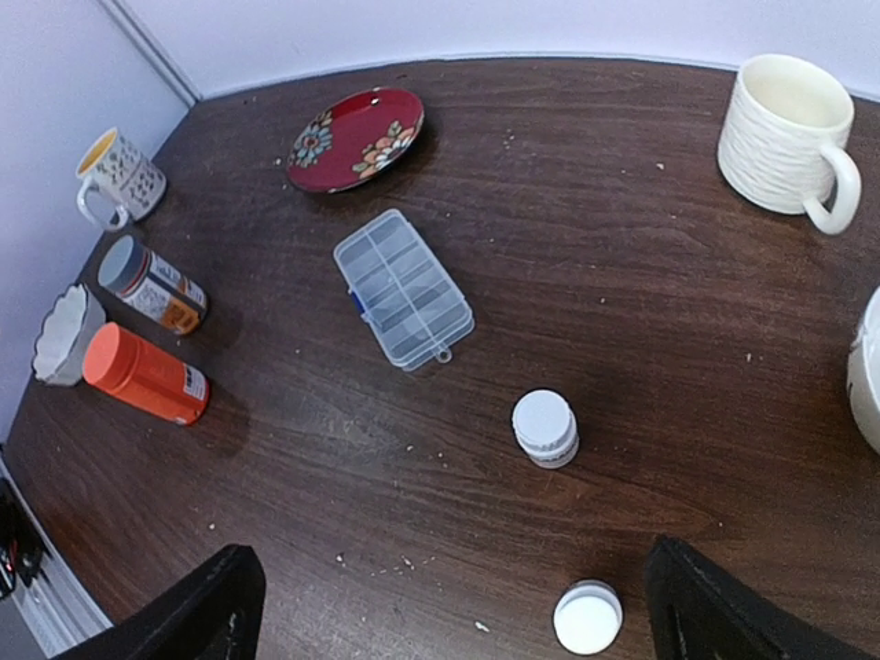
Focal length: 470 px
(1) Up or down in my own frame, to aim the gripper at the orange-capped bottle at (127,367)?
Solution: down
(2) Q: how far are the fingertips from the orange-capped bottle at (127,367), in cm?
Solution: 31.4 centimeters
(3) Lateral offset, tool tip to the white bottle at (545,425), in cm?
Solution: 4.6 centimeters right
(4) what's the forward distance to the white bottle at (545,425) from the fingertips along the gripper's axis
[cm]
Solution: 12.3 centimeters
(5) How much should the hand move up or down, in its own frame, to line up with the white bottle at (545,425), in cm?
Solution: 4.7 centimeters down
